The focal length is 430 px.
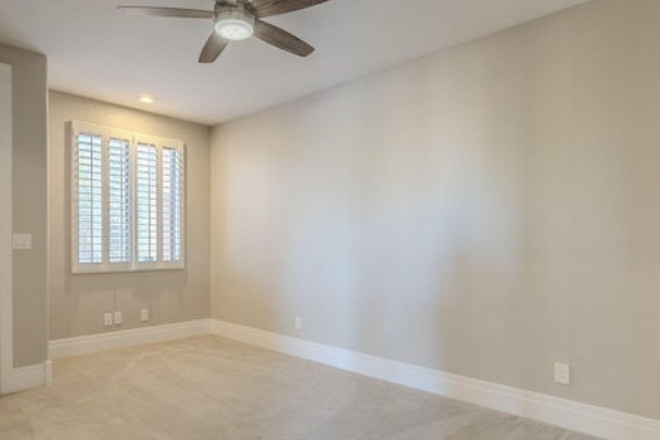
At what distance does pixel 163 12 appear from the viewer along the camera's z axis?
2364mm

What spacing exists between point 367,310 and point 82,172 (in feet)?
10.5

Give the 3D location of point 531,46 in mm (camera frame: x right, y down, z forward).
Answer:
(1347, -1160, 3043)

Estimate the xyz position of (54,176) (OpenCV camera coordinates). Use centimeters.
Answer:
(-279, -43, 419)

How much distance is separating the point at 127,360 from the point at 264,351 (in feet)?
4.51

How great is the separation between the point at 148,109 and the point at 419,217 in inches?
130

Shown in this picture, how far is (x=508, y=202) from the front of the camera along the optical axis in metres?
3.10

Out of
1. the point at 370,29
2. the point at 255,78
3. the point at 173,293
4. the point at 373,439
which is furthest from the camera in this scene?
the point at 173,293

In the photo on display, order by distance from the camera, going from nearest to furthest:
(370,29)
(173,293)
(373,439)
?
(373,439) → (370,29) → (173,293)

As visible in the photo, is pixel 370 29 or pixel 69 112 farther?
pixel 69 112

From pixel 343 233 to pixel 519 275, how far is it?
1.62 meters

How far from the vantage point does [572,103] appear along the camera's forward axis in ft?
9.41

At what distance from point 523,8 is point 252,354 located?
12.3 feet

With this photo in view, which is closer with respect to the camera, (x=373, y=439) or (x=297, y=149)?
(x=373, y=439)

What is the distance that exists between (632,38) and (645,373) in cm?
196

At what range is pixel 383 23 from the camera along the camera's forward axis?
9.93 ft

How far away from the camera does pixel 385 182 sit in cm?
378

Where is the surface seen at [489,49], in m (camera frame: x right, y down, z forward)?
(1.14, -1.22, 3.23)

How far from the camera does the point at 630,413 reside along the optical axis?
2569mm

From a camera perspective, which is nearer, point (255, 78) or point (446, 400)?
point (446, 400)

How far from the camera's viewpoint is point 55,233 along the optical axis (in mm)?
4174

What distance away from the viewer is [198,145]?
17.7 ft

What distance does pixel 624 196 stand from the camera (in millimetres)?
2668
